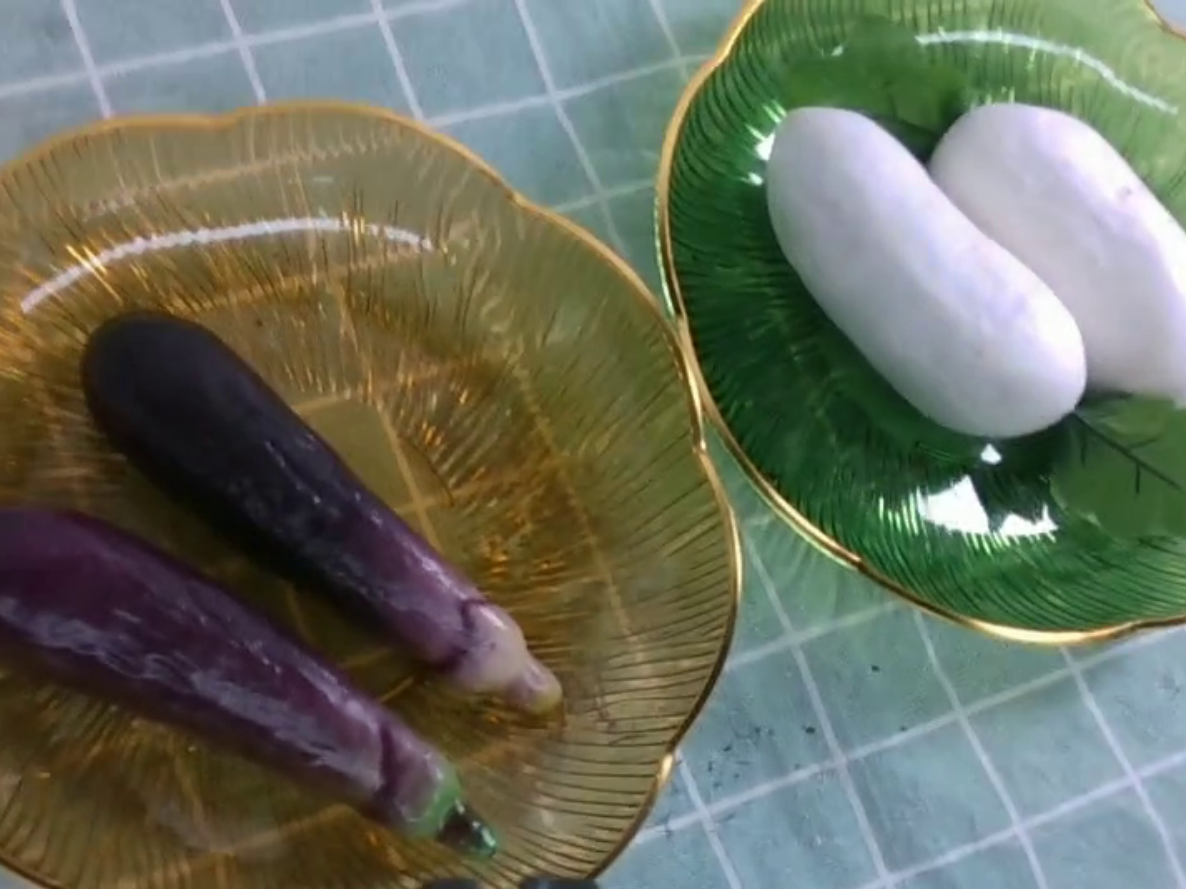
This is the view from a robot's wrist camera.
**Question:** Does the eggplant at (190, 413) have a width larger than 5 centimeters?
**Answer:** Nope

**Question:** What is the length of the eggplant at (190, 413) at its widest or tallest, whichever is longer? Round it.
**Answer:** 15 centimeters

**Question:** what is distance of the green plate to the camera
Round it.
**Answer:** 49 centimeters

